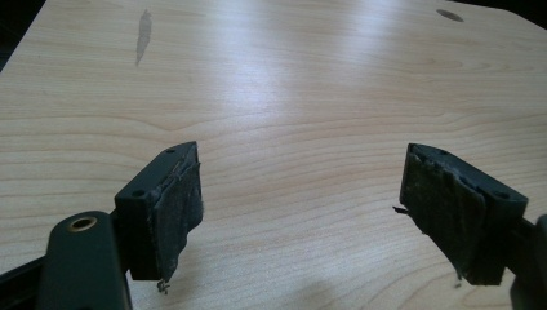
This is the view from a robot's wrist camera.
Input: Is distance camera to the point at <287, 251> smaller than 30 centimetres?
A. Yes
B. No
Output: A
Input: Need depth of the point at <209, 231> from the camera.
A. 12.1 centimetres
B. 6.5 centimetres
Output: A
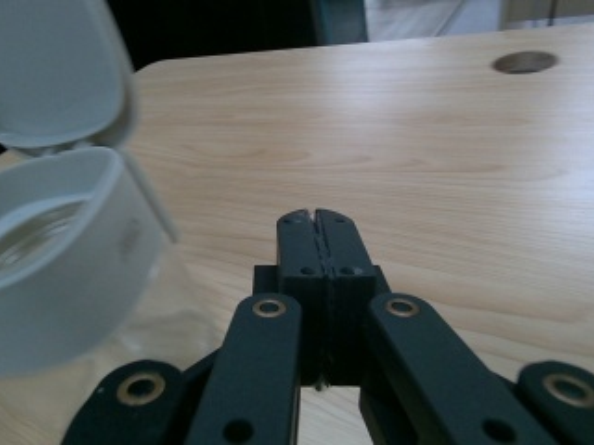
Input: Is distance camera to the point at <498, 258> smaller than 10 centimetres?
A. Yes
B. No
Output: B
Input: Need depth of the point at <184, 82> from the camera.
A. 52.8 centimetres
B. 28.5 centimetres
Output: A
